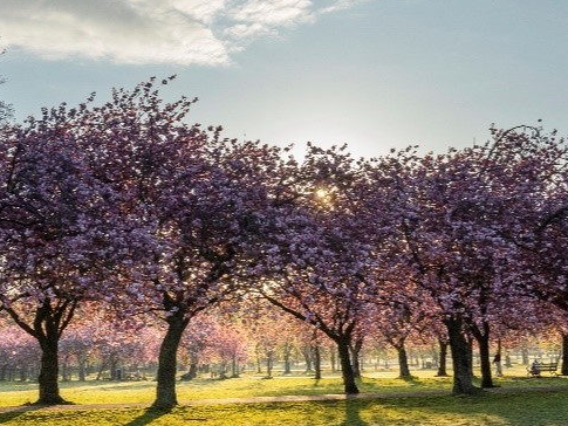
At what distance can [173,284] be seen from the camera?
27946 mm

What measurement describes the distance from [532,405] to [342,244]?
8903mm

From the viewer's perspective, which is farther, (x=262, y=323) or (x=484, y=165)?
(x=262, y=323)

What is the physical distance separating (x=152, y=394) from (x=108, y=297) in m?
23.3

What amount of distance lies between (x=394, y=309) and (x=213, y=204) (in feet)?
34.8

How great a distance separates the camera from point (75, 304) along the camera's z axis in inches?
1312

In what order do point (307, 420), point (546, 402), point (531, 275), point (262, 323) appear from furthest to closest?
1. point (262, 323)
2. point (531, 275)
3. point (546, 402)
4. point (307, 420)

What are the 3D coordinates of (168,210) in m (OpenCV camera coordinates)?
(-4.39, -0.11, 28.37)

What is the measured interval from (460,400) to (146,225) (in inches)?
573

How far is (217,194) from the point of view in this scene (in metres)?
28.9

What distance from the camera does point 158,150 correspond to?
2920cm

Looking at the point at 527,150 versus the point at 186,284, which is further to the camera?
the point at 527,150

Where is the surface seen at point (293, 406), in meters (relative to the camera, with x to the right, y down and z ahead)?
(0.34, 7.81, 30.84)

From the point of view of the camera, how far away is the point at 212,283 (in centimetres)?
3016

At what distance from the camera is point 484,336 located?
35485mm

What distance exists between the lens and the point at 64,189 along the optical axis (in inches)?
1009

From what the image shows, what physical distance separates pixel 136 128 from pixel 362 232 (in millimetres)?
10105

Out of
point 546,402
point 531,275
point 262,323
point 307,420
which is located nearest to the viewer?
point 307,420

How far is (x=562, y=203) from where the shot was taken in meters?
35.4

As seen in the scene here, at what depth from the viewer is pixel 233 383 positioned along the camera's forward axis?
223 feet

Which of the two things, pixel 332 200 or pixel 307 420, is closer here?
pixel 307 420

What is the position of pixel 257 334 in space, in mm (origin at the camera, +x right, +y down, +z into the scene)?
(-2332, 10244, 64311)

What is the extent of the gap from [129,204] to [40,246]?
4.02m
